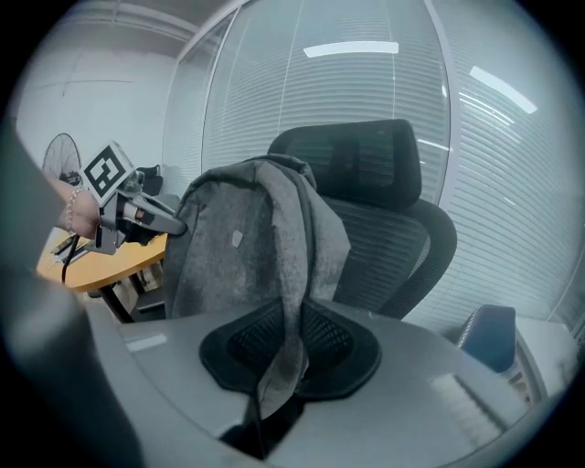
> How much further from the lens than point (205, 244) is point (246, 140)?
By about 334 millimeters.
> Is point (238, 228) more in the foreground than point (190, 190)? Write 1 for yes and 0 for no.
1
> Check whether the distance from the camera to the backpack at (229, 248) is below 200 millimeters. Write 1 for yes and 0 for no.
1
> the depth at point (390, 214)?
That's 222 millimeters.
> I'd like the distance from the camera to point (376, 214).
That's 240 millimeters.
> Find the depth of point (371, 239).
Close to 255 millimeters.
